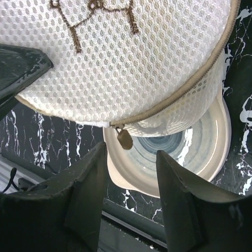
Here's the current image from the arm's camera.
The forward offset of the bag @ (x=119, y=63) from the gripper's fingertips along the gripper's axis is 0.030 meters.
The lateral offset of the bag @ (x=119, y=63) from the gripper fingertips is 0.006 meters left.
